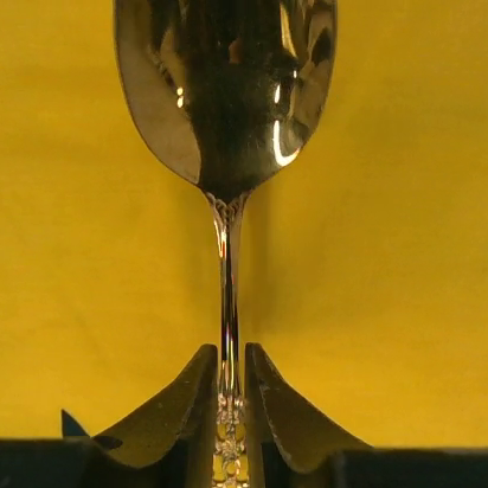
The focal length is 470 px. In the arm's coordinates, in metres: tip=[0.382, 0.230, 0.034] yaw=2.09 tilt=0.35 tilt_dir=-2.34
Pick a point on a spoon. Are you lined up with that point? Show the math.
Spoon: at (224, 77)
Going straight down, the gripper lands at: (230, 349)
Error right in the picture ~ 0.000 m
Error up in the picture ~ 0.083 m
Picture right, in the arm's axes = (cos(yaw), sin(yaw)) = (cos(2.09), sin(2.09)) = (-0.496, 0.868)
Picture up, in the arm's axes = (-sin(yaw), cos(yaw)) = (-0.868, -0.496)
Move = error right * picture right + error up * picture up = 0.000 * (-0.496, 0.868) + 0.083 * (-0.868, -0.496) = (-0.072, -0.041) m
Goal = tip + move = (0.382, 0.230) + (-0.072, -0.041) = (0.310, 0.189) m
Length of the move = sqrt((-0.072)**2 + (-0.041)**2) = 0.083 m
Lined up (within 0.02 m)? 0.083 >= 0.02, so no
